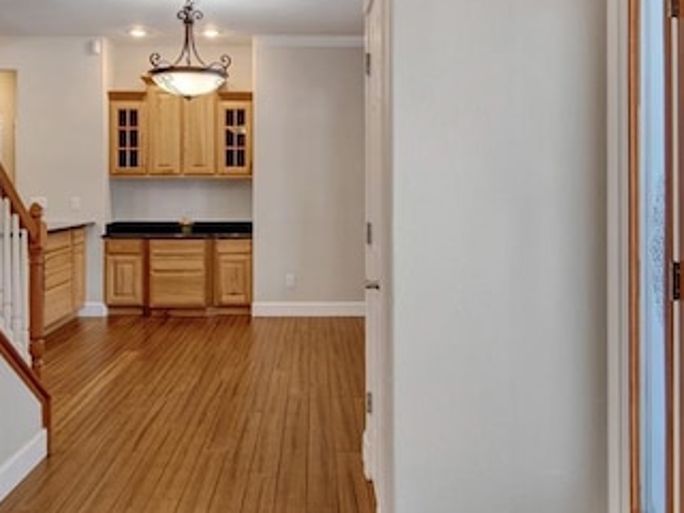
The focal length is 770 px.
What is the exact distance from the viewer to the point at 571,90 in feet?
7.85

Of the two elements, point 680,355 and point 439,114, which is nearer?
point 680,355

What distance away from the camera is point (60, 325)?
684 cm

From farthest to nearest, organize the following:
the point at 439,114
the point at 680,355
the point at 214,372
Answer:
the point at 214,372 > the point at 439,114 > the point at 680,355

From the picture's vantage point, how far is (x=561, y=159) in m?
2.40

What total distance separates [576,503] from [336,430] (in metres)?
1.72

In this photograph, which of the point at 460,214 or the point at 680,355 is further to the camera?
the point at 460,214

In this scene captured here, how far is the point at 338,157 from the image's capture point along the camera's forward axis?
7.36m

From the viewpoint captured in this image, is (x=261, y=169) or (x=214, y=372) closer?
(x=214, y=372)

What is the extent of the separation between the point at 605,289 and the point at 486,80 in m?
0.75

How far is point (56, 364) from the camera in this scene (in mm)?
5405

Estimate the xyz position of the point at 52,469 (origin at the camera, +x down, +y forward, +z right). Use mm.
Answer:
(938, 3398, -1284)

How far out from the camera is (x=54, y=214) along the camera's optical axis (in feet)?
24.6

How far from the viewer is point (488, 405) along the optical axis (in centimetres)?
242

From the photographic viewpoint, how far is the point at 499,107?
238 cm

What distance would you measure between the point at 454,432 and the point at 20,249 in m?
2.22

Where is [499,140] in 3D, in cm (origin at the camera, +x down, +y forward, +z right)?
(-37, 238, 49)

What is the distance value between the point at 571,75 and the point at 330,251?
513cm

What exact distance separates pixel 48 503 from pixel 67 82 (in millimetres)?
5259

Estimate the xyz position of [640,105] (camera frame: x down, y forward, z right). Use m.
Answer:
(-0.44, 2.22, 0.86)

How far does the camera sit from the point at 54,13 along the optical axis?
6.28m

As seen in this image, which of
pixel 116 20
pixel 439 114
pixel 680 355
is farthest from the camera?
pixel 116 20

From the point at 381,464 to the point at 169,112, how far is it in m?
5.54
